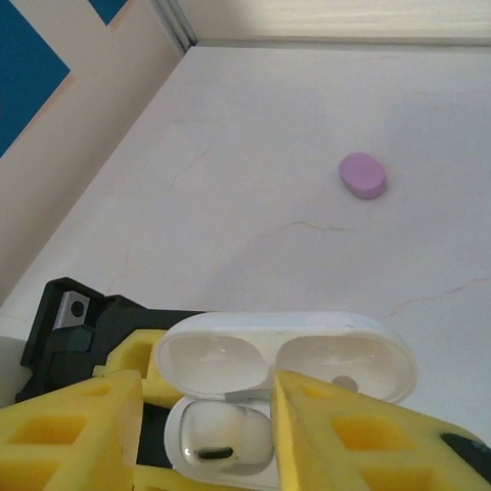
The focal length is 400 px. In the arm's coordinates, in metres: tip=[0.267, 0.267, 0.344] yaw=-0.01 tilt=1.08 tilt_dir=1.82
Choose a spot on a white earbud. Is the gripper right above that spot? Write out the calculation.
White earbud: at (219, 439)
Going straight down, the gripper lands at: (213, 392)
Offset right in the picture ≈ 0.001 m
Offset up in the picture ≈ -0.011 m
Picture right, in the arm's axes = (cos(yaw), sin(yaw)) = (cos(-0.01), sin(-0.01)) = (1.000, -0.010)
Picture up, in the arm's axes = (-sin(yaw), cos(yaw)) = (0.010, 1.000)
Move = offset right × picture right + offset up × picture up = 0.001 × (1.000, -0.010) + (-0.011) × (0.010, 1.000) = (0.001, -0.011) m
Target = tip + move = (0.267, 0.267) + (0.001, -0.011) = (0.268, 0.256) m
Distance to move = √(0.001² + (-0.011)²) = 0.011 m
Lined up (within 0.02 m)? 0.011 < 0.02, so yes
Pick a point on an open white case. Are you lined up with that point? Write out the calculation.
Open white case: at (306, 358)
Going straight down, the gripper lands at: (213, 392)
Offset right in the picture ≈ 0.024 m
Offset up in the picture ≈ 0.005 m
Picture right, in the arm's axes = (cos(yaw), sin(yaw)) = (cos(-0.01), sin(-0.01)) = (1.000, -0.010)
Picture up, in the arm's axes = (-sin(yaw), cos(yaw)) = (0.010, 1.000)
Move = offset right × picture right + offset up × picture up = 0.024 × (1.000, -0.010) + 0.005 × (0.010, 1.000) = (0.024, 0.005) m
Target = tip + move = (0.267, 0.267) + (0.024, 0.005) = (0.291, 0.272) m
Distance to move = √(0.024² + 0.005²) = 0.025 m
Lined up (within 0.02 m)? 0.025 ≥ 0.02, so no
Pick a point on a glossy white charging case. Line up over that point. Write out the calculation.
Glossy white charging case: at (285, 358)
Going straight down, the gripper lands at: (213, 392)
Offset right in the picture ≈ 0.020 m
Offset up in the picture ≈ 0.005 m
Picture right, in the arm's axes = (cos(yaw), sin(yaw)) = (cos(-0.01), sin(-0.01)) = (1.000, -0.010)
Picture up, in the arm's axes = (-sin(yaw), cos(yaw)) = (0.010, 1.000)
Move = offset right × picture right + offset up × picture up = 0.020 × (1.000, -0.010) + 0.005 × (0.010, 1.000) = (0.020, 0.005) m
Target = tip + move = (0.267, 0.267) + (0.020, 0.005) = (0.287, 0.272) m
Distance to move = √(0.020² + 0.005²) = 0.021 m
Already lined up (within 0.02 m)? 0.021 ≥ 0.02, so no
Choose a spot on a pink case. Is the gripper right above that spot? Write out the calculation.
Pink case: at (362, 174)
Going straight down, the gripper lands at: (213, 392)
Offset right in the picture ≈ 0.055 m
Offset up in the picture ≈ 0.294 m
Picture right, in the arm's axes = (cos(yaw), sin(yaw)) = (cos(-0.01), sin(-0.01)) = (1.000, -0.010)
Picture up, in the arm's axes = (-sin(yaw), cos(yaw)) = (0.010, 1.000)
Move = offset right × picture right + offset up × picture up = 0.055 × (1.000, -0.010) + 0.294 × (0.010, 1.000) = (0.058, 0.293) m
Target = tip + move = (0.267, 0.267) + (0.058, 0.293) = (0.325, 0.560) m
Distance to move = √(0.058² + 0.293²) = 0.299 m
Lined up (within 0.02 m)? 0.299 ≥ 0.02, so no
